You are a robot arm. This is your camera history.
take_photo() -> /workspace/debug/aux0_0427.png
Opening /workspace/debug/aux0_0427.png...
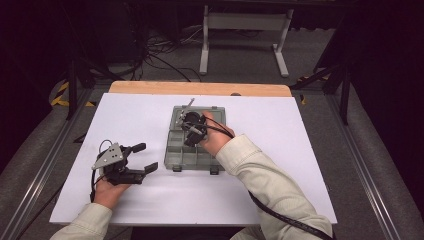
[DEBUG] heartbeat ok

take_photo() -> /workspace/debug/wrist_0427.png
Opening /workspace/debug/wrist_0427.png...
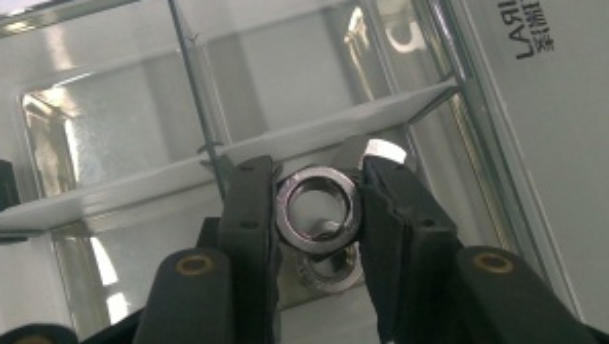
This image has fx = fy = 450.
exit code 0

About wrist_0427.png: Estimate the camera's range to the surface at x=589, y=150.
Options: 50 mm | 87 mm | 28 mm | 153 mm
153 mm
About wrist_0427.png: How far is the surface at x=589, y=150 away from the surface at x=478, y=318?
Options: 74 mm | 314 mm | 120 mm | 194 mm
120 mm
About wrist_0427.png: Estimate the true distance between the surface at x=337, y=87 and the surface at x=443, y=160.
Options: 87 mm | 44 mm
44 mm
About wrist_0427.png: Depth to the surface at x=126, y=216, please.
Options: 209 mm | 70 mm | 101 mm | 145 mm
145 mm
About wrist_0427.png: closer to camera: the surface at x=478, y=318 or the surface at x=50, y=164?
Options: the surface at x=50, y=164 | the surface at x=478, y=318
the surface at x=478, y=318
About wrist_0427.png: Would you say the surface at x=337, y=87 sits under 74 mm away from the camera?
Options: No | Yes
No
